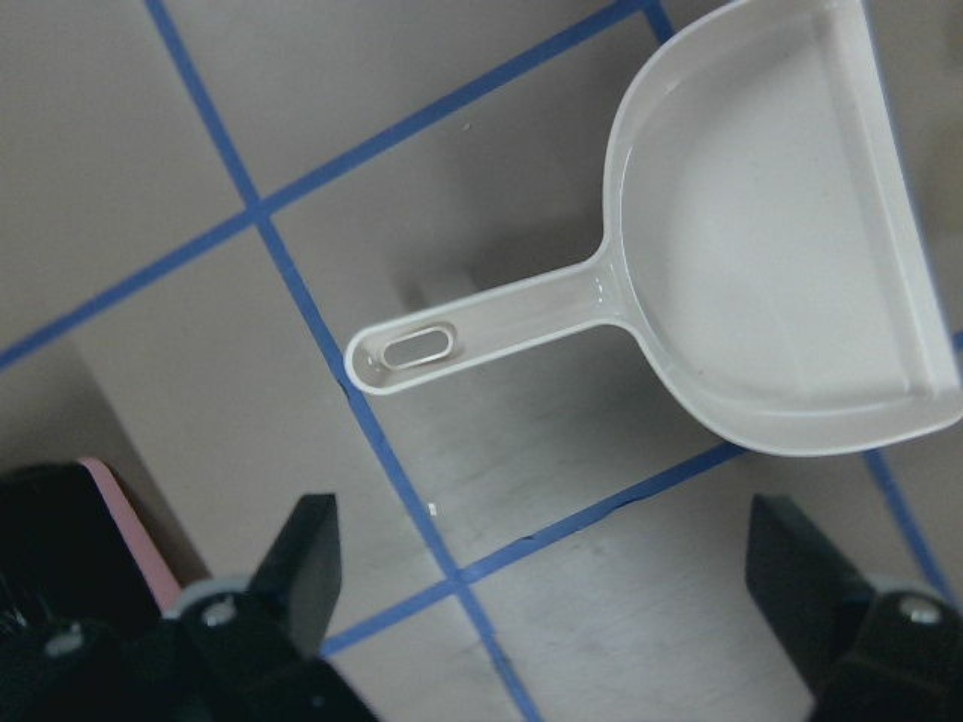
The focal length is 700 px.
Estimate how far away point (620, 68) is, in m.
0.38
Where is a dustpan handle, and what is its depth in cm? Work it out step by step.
Pixel: (413, 349)
Edges: (348, 369), (618, 286)
Size in pixels = √((618 - 348)² + (369 - 286)²) = 282 px
True size ≈ 14.0 cm
Depth = focal length × true size / size in pixels = 700 × 14.0 / 282 = 34.8 cm
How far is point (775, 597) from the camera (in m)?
0.13
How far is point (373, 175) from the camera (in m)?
0.40
